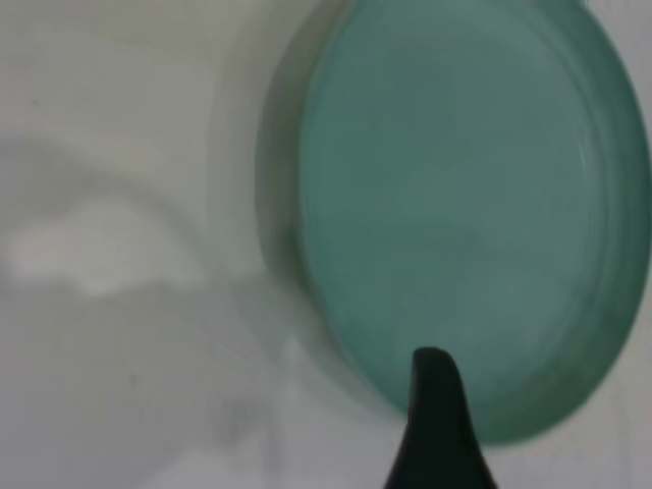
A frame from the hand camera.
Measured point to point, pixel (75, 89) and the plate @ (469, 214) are 15.9 cm apart.
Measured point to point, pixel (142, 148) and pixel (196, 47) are 3.9 cm apart.
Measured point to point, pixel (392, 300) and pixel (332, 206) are 4.5 cm apart.
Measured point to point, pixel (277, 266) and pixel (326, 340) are 3.5 cm apart.
